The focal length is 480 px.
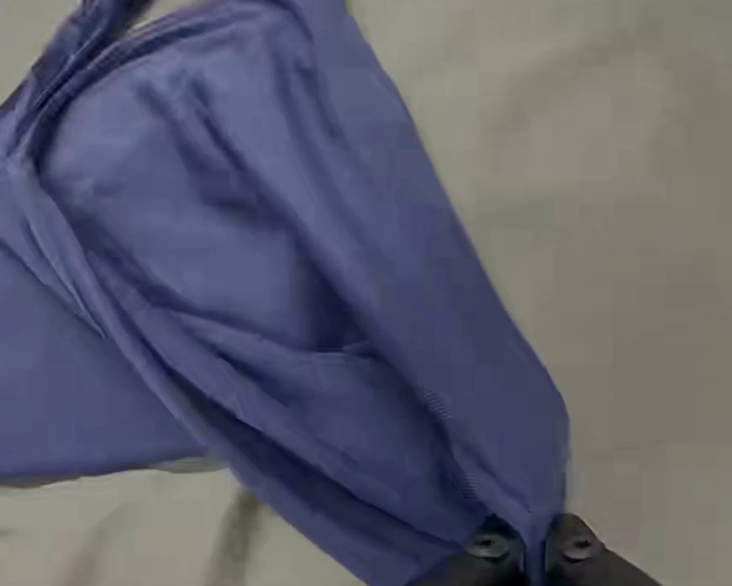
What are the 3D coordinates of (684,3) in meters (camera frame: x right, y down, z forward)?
(0.153, -0.160, 0.183)

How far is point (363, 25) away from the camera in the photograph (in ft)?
0.742

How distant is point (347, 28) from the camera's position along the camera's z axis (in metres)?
0.224

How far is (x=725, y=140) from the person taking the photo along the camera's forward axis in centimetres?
13.7

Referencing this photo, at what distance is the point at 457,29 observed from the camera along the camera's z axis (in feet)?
0.668

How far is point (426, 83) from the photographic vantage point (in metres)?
0.195

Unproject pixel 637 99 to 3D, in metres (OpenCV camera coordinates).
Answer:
(0.101, -0.079, 0.156)

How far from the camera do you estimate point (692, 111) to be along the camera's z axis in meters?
0.147

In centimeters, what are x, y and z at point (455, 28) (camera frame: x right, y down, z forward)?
(3.4, -12.6, 20.4)

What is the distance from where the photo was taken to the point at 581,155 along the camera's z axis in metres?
0.153

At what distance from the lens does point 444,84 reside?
0.190 m

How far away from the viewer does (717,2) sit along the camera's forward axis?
7.06 inches
